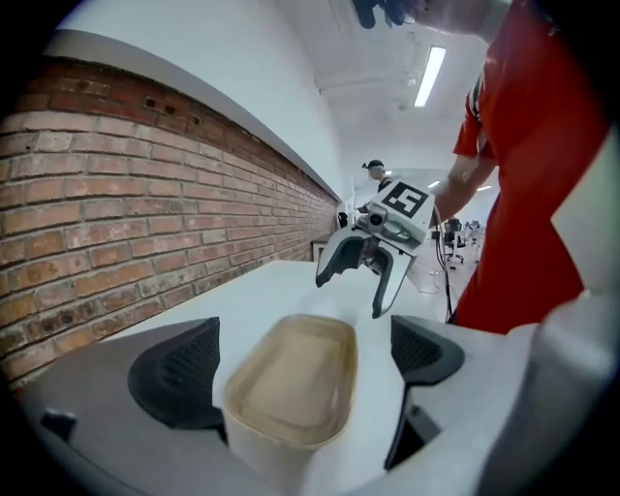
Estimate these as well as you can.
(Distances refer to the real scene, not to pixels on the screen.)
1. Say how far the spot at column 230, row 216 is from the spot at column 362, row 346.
My estimate is 66.6 cm.
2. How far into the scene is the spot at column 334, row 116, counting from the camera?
It's 240.3 cm away.
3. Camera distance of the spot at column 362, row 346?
The camera is 20.9 cm from the spot at column 362, row 346.
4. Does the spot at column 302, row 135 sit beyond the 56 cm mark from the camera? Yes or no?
yes
